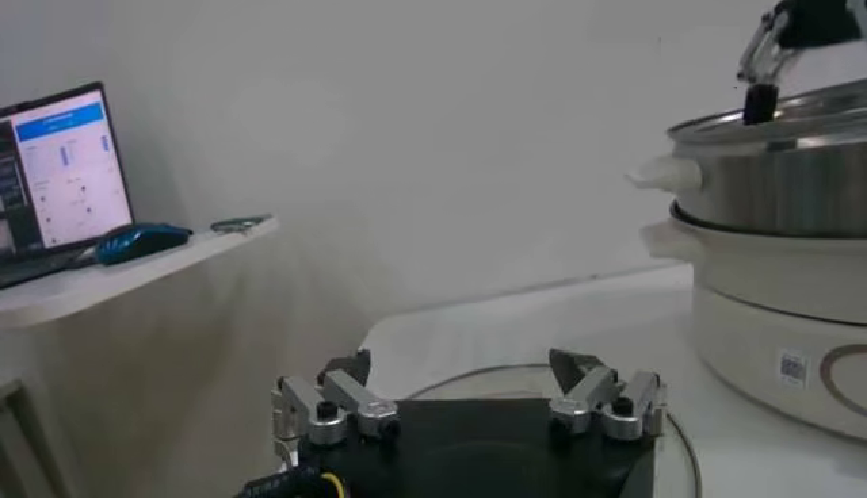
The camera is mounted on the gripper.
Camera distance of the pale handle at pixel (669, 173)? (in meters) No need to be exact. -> about 0.35 meters
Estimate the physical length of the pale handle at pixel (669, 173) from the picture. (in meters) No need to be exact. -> about 0.06 meters
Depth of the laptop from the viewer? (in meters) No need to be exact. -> about 0.71 meters
